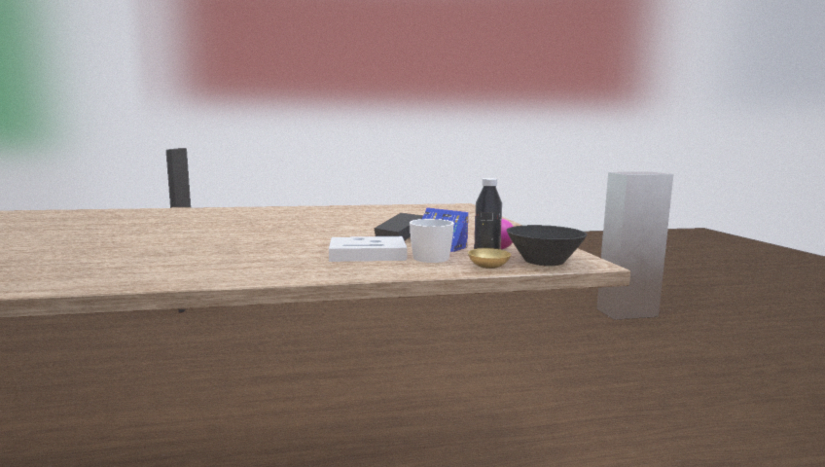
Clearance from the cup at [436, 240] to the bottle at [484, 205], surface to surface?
About 5 centimeters
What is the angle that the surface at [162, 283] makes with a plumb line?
About 90 degrees
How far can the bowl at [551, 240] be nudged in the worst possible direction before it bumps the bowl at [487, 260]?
About 2 centimeters
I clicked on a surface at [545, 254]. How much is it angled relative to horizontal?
About 55 degrees
